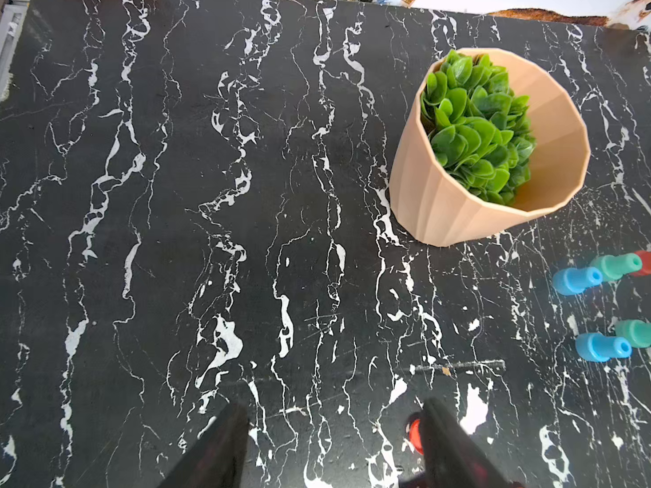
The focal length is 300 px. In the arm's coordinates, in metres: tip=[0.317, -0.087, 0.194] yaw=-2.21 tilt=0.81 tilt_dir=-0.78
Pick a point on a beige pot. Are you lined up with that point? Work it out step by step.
Beige pot: pixel (439, 212)
Spot straight below the gripper: (307, 379)
Offset right in the image ≈ 0.093 m
Offset up in the image ≈ 0.115 m
Image right, in the arm's axes = (cos(yaw), sin(yaw)) = (cos(-2.21), sin(-2.21)) = (-0.597, -0.803)
Image up, in the arm's axes = (-sin(yaw), cos(yaw)) = (0.803, -0.597)
Move = offset right · image right + offset up · image up = 0.093 · (-0.597, -0.803) + 0.115 · (0.803, -0.597) = (0.037, -0.143) m
New position = tip + move = (0.317, -0.087) + (0.037, -0.143) = (0.354, -0.230) m
Distance to move = √(0.037² + (-0.143)²) = 0.148 m
Lined up (within 0.02 m)? 0.148 ≥ 0.02, so no
